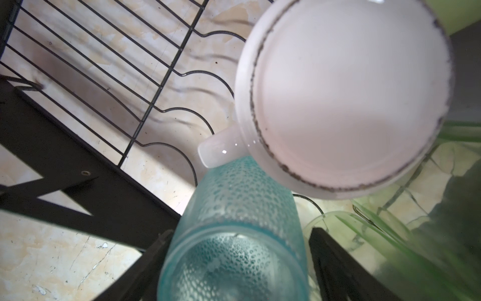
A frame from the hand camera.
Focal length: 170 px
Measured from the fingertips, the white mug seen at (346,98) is 8.4 cm away.
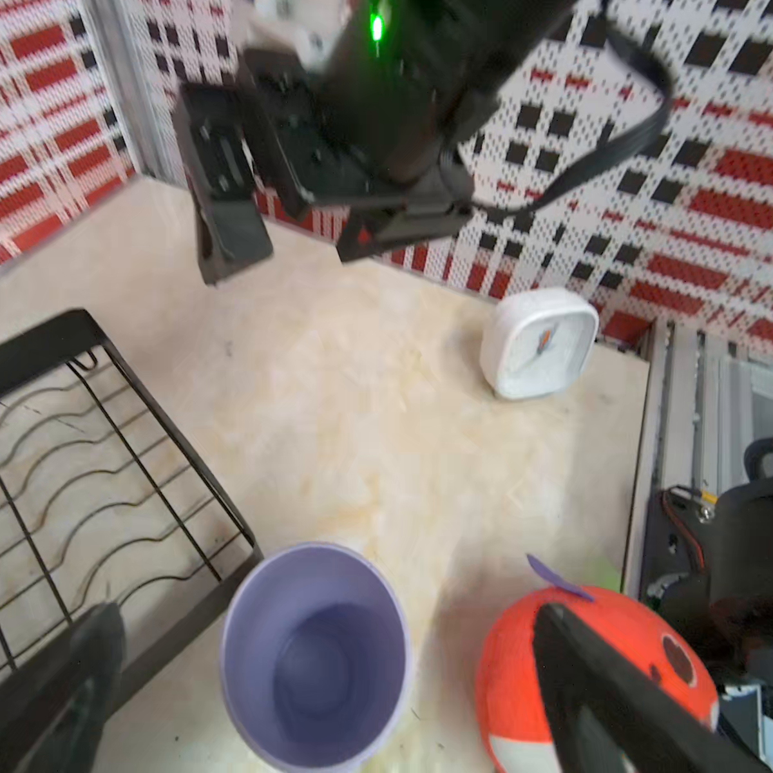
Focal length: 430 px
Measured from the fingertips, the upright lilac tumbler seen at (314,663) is 23.9 cm away.
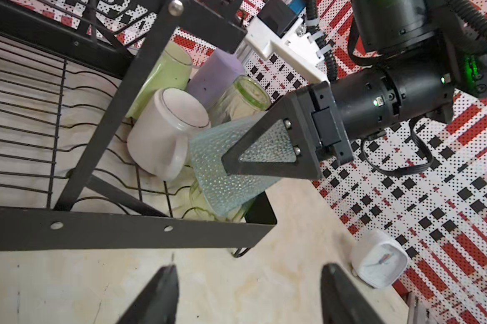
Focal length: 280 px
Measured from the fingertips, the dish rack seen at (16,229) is 21.0 cm away.
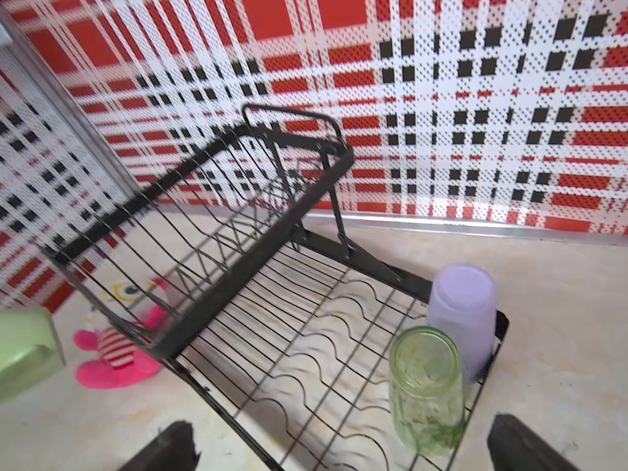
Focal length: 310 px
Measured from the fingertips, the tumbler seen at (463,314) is 23.9 cm away.
